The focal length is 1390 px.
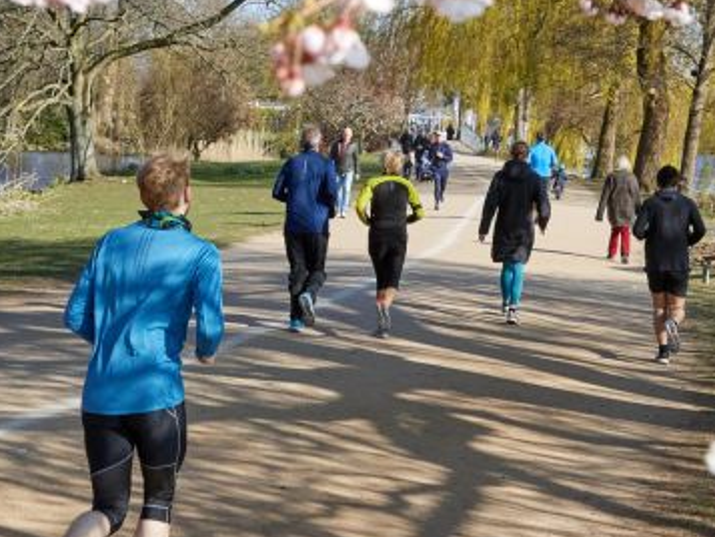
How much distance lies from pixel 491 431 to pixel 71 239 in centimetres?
1421

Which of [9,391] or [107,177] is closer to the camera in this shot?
[9,391]

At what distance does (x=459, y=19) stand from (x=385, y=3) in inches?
8.9

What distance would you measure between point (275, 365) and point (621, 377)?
2.79 metres

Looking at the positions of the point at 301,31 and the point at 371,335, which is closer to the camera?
the point at 301,31

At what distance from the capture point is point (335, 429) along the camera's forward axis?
27.5 ft

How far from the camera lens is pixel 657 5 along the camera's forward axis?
183 inches

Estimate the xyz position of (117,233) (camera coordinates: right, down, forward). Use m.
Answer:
(-0.86, -0.13, 4.97)

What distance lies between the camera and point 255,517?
21.0ft

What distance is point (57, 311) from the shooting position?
515 inches

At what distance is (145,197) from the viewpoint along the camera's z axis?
16.5 ft

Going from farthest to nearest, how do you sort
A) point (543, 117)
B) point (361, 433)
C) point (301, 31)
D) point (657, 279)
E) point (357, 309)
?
point (543, 117) → point (357, 309) → point (657, 279) → point (361, 433) → point (301, 31)

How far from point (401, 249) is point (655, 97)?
2096 cm

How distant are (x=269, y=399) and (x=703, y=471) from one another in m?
2.83

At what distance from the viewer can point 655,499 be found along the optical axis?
7283 mm

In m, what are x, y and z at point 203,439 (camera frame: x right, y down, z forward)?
(-0.88, 0.97, 7.90)

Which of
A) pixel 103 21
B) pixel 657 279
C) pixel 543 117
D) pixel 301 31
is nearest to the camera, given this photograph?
pixel 301 31

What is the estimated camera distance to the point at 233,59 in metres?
38.7

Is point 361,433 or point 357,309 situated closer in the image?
point 361,433

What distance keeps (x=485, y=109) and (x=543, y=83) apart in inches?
185

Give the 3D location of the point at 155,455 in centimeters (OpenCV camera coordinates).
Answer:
(-71, 65, 484)

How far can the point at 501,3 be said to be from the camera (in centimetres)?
2653

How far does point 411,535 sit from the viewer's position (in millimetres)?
6296
